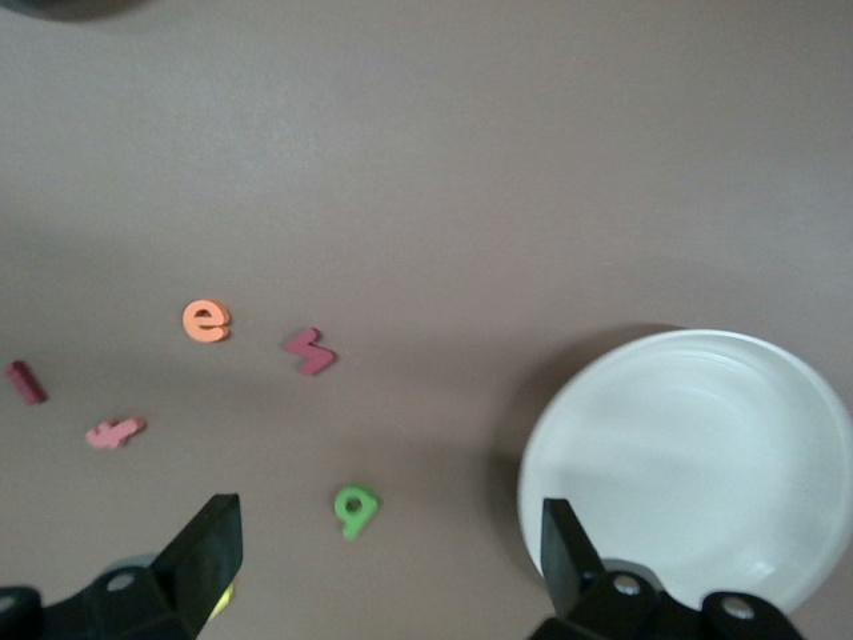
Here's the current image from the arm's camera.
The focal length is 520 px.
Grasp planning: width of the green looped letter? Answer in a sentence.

I'd put it at 2.7 cm.

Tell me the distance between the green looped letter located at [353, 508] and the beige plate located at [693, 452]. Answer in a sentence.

My estimate is 21.9 cm.

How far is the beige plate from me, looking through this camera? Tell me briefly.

32.1 cm from the camera.

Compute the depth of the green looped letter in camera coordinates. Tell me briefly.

Approximately 33.4 cm.

